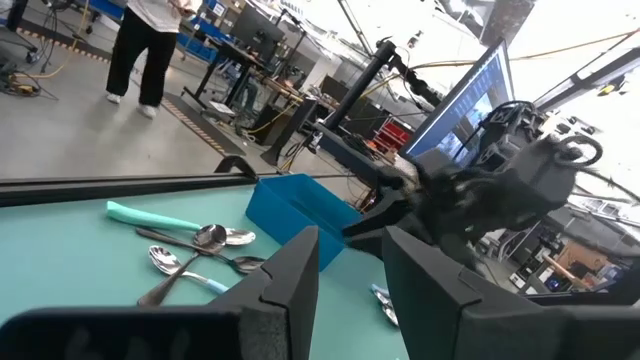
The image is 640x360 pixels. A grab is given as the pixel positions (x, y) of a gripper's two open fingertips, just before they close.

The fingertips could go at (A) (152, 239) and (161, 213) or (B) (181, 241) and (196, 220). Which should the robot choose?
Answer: A

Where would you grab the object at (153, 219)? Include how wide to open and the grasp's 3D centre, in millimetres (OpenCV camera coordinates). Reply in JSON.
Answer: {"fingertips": [[156, 238], [173, 216]], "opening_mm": 58, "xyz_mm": [-194, 54, 397]}

